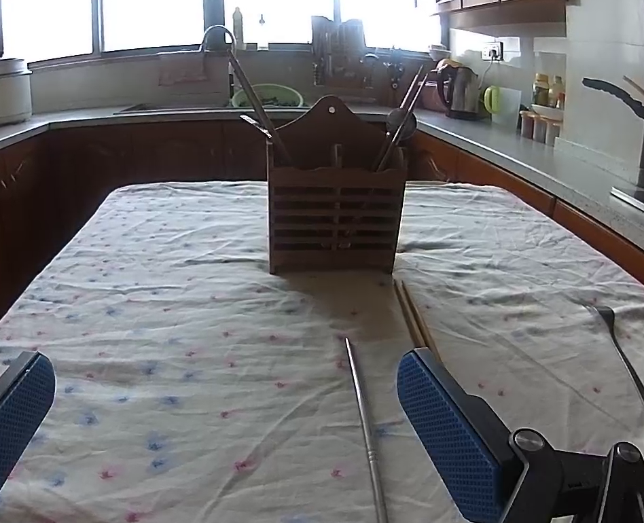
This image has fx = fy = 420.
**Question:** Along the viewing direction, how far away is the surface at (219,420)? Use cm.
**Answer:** 25.8cm

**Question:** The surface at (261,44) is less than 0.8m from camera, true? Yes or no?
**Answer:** no

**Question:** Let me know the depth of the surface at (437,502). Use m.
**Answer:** 0.212m

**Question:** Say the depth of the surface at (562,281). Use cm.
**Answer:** 47.0cm

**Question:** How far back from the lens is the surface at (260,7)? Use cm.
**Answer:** 192.7cm

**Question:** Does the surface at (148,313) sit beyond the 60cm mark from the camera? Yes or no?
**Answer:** no

